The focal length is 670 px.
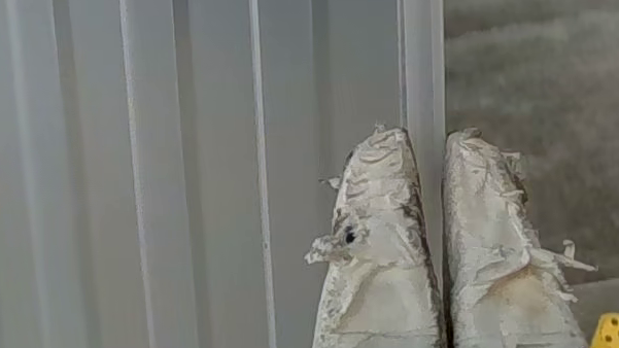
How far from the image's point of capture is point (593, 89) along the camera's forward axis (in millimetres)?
974

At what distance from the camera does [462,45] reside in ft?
3.516

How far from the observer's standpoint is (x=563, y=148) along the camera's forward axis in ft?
2.984

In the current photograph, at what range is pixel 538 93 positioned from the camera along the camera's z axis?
3.225 feet

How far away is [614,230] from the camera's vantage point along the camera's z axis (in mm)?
816

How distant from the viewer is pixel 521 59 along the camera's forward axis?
1.037m

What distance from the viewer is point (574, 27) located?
106.7cm

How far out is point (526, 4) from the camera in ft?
3.662

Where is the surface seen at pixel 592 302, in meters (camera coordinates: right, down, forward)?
(0.308, 0.140, 0.695)

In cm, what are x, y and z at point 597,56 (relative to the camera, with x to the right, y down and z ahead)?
(45.5, -18.5, 101.7)

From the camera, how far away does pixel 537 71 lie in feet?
3.319
